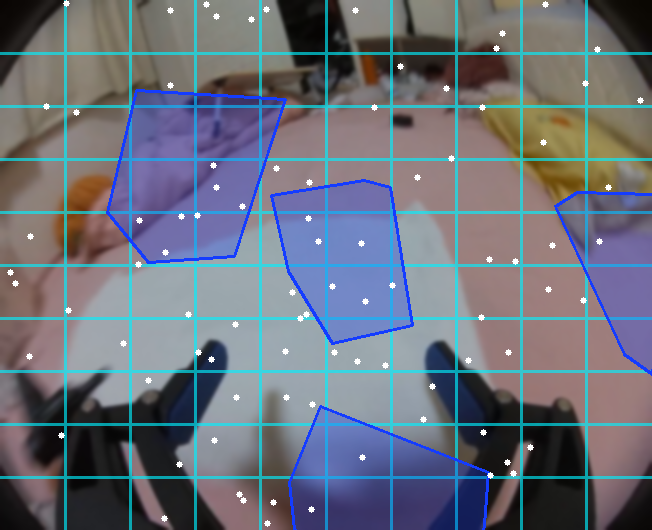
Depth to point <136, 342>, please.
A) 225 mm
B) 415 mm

A

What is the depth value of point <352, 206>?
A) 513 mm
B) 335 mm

B

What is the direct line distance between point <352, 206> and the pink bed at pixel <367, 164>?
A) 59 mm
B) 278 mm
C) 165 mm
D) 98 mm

C

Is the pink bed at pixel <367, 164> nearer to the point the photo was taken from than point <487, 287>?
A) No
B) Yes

A

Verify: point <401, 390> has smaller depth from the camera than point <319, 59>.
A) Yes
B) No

A

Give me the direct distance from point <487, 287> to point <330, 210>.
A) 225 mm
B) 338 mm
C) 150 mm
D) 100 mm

A

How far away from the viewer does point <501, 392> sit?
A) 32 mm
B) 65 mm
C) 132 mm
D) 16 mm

B

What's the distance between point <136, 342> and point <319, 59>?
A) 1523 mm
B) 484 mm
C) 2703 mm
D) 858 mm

A

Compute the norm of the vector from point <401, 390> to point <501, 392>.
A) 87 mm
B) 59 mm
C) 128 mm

A

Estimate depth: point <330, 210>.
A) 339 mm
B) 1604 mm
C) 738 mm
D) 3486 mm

A

